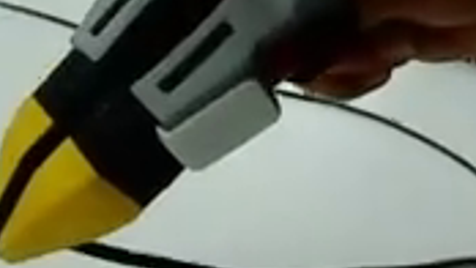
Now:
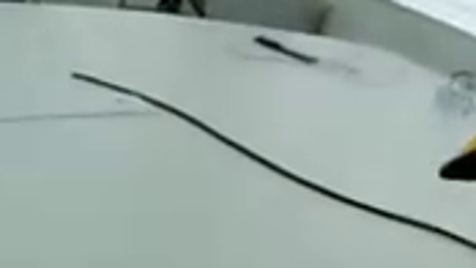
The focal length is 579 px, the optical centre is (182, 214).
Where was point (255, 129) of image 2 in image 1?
hidden
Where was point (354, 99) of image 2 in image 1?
out of view
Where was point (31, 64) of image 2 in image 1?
out of view
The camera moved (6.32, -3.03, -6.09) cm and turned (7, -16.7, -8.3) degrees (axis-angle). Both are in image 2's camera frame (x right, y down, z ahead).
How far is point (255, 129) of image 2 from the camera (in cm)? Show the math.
In image 1: hidden, so can't triangulate
Estimated depth ≈ 77.4 cm
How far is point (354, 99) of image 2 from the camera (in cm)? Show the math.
In image 1: out of view, so can't triangulate
Estimated depth ≈ 112.6 cm
